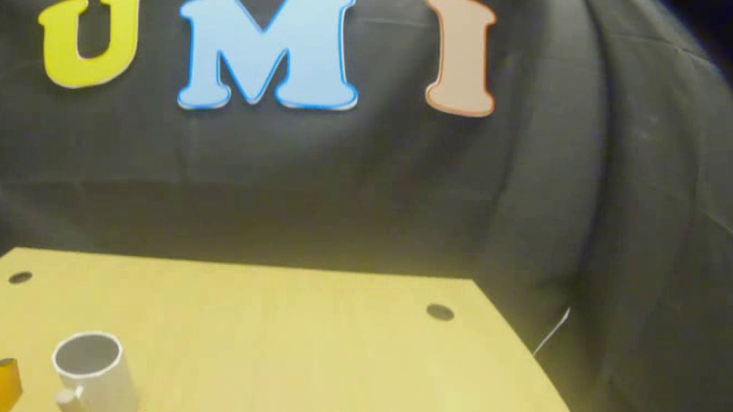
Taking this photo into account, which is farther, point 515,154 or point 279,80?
point 515,154

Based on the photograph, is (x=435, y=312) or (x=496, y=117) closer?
(x=435, y=312)

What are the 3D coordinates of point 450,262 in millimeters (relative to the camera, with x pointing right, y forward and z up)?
(188, 757, -129)

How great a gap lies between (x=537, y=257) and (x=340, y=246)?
18.42 inches

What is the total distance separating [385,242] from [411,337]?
262 mm

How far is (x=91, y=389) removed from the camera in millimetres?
188

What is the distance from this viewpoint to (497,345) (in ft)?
1.746

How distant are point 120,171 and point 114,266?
0.840 ft

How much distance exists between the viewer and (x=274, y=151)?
657mm

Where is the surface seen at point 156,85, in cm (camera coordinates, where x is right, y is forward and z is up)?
(-40.6, 61.2, 31.5)

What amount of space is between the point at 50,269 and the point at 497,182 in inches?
36.75

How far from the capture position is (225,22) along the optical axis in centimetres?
58.9

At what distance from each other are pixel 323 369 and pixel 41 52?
98.9cm

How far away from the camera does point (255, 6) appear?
58.4cm

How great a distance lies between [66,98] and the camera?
56.5cm

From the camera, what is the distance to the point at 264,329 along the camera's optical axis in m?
0.453

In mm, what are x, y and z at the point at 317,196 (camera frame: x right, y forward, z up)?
(-95, 686, 22)

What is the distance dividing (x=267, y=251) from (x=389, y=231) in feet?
0.846

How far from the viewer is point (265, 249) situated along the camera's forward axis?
2.316 ft

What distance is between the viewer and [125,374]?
0.229 m
